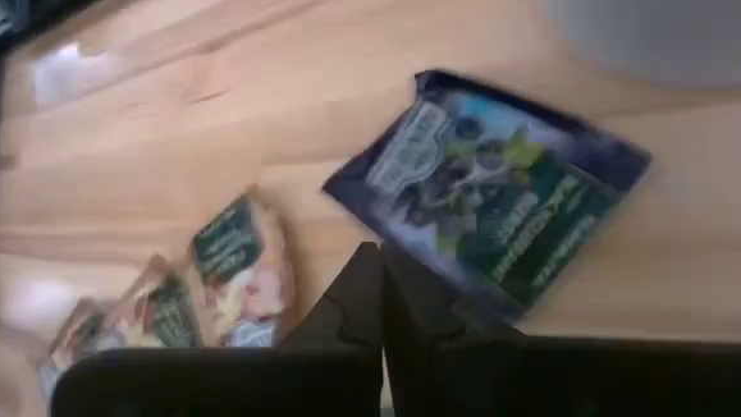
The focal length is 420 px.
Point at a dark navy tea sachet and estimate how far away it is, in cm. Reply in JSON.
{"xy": [489, 201], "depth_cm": 12.8}
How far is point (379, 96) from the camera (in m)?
0.156
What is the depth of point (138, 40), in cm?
25.3
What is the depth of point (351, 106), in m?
0.163
